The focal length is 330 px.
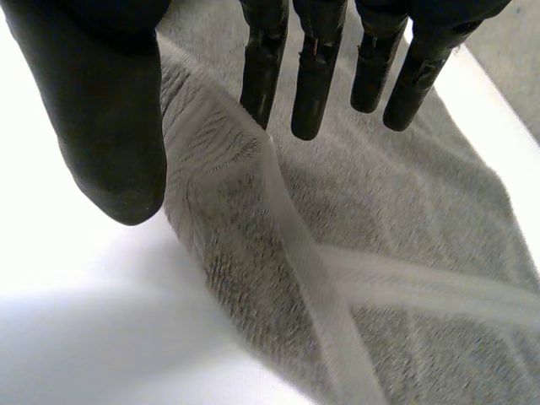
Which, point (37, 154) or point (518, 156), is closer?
point (37, 154)

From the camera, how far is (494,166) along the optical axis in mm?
420

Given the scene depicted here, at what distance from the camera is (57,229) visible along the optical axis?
0.137 m

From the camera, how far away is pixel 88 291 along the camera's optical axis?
131 millimetres

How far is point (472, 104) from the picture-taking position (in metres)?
0.520

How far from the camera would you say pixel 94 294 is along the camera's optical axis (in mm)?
131

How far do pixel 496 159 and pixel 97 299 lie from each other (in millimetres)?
493

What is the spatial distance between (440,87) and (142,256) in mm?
488

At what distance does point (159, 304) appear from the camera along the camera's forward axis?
0.139 metres

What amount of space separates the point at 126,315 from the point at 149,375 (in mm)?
25

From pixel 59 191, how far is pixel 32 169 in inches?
0.60

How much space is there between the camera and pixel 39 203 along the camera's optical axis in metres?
0.139

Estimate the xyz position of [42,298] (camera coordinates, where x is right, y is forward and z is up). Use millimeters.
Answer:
(-84, 124, -37)

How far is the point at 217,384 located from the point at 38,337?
2.69 inches

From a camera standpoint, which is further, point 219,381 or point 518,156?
point 518,156

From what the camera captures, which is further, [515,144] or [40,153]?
[515,144]

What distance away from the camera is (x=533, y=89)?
1.982 ft

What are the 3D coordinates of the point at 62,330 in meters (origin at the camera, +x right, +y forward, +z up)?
(-0.075, 0.121, -0.048)

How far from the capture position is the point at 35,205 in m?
0.138

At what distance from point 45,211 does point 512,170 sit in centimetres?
53.3

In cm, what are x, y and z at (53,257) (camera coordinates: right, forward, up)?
(-8.5, 13.2, -2.3)
